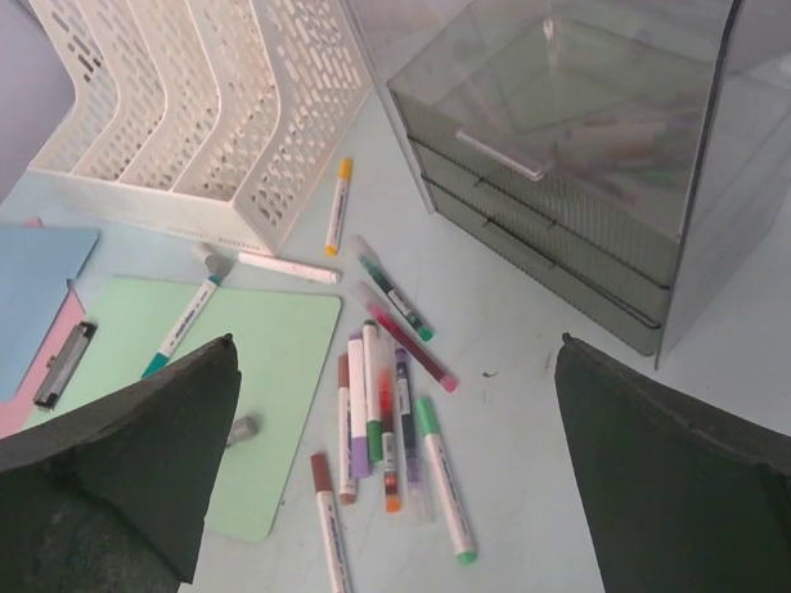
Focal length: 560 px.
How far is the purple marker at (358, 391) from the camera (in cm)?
47.1
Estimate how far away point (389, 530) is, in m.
0.405
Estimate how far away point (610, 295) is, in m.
0.382
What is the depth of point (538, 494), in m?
0.387
